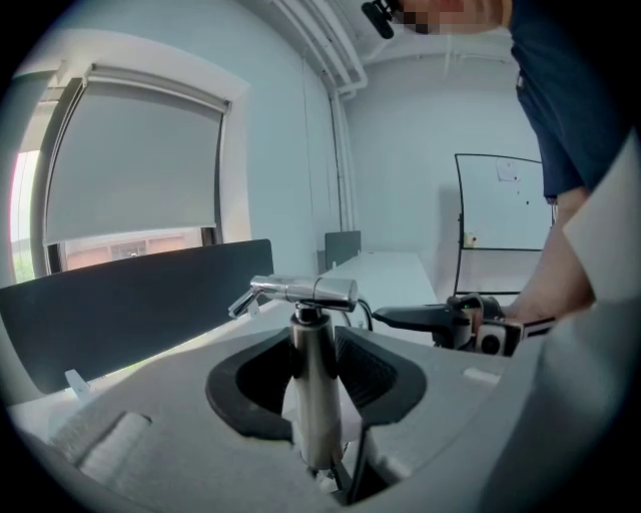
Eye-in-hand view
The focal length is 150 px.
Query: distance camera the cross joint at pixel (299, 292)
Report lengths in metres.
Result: 0.091 metres.
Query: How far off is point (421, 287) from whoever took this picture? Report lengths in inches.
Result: Maybe 24.3 inches.
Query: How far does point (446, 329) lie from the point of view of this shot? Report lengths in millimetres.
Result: Somewhere near 119 millimetres.
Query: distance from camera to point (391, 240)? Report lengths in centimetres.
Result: 156.5 centimetres, roughly.
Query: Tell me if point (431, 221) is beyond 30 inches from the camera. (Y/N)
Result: Y
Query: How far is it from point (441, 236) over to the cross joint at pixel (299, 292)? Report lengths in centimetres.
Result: 181.9 centimetres or so.
